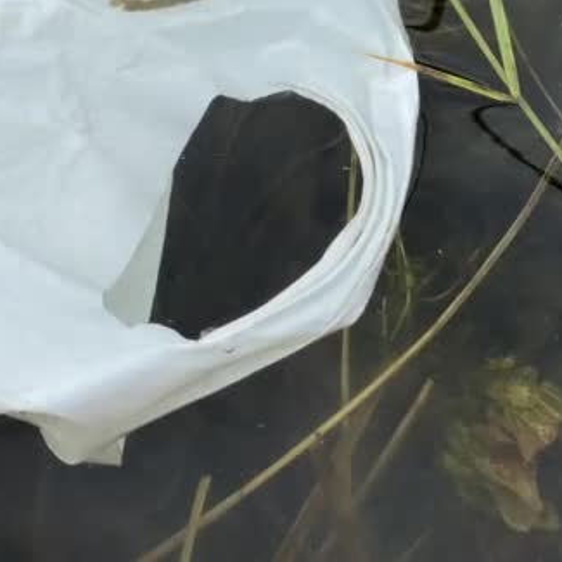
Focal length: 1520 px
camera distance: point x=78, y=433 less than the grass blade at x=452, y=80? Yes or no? Yes
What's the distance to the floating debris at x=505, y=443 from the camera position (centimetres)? About 60.4cm from the camera.
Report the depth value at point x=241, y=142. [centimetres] Around 62.2cm.
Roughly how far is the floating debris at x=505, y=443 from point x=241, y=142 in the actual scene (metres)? That's roughly 0.163m.
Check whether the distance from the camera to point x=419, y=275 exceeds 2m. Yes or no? No
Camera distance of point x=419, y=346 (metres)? Around 0.614m.
